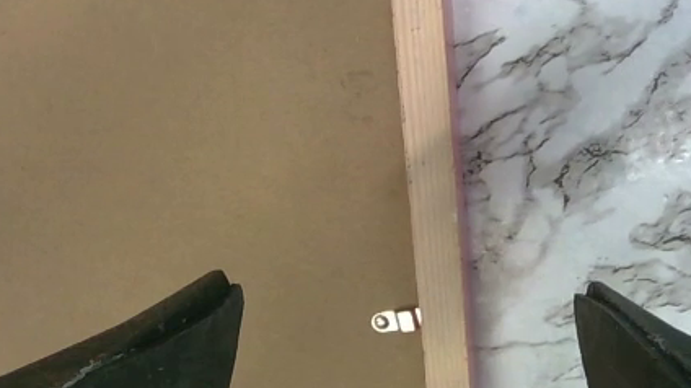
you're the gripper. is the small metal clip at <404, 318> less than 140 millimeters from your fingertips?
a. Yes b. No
a. Yes
